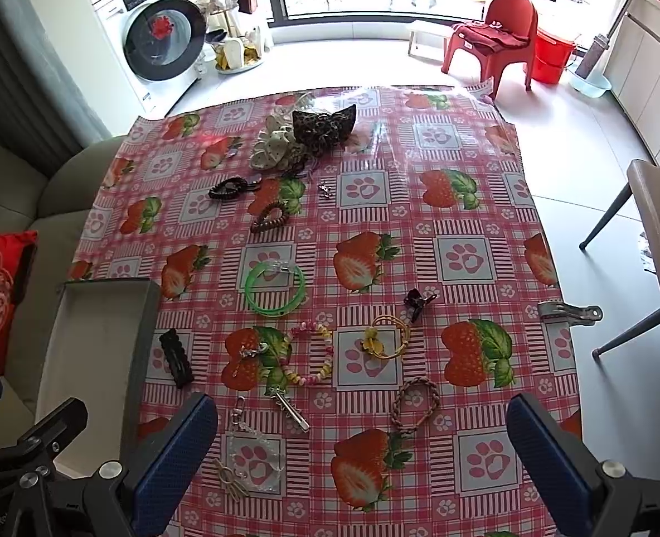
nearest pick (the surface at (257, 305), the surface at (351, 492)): surface at (351, 492)
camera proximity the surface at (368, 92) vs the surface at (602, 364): surface at (368, 92)
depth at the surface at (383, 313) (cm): 39.0
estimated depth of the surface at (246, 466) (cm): 32.3
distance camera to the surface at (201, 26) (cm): 149.4
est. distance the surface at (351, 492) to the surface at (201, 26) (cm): 214.7
